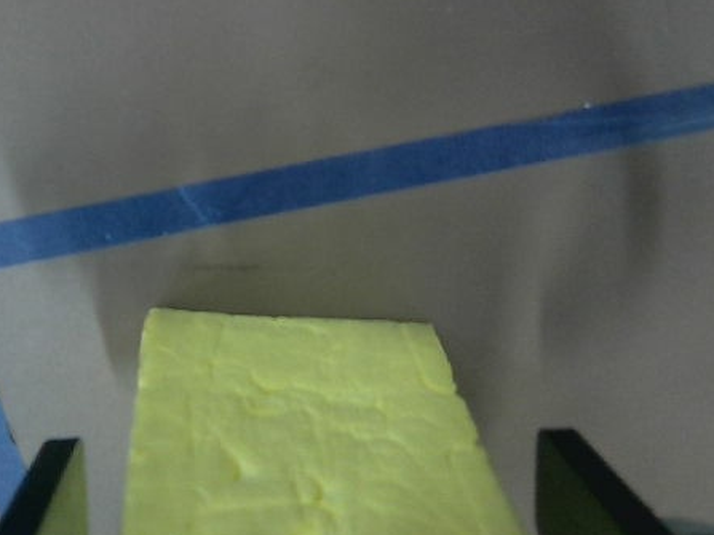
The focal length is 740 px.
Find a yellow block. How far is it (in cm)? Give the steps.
Location: (294, 436)
Opposite edges: (133, 433), (476, 433)
Apparent size = 476 - 133 = 343 px
Real size ≈ 6.3 cm
Depth = focal length * real size / apparent size = 740 * 6.3 / 343 = 13.6 cm
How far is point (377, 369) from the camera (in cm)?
14.6
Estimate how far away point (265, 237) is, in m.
0.154
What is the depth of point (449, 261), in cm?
15.9
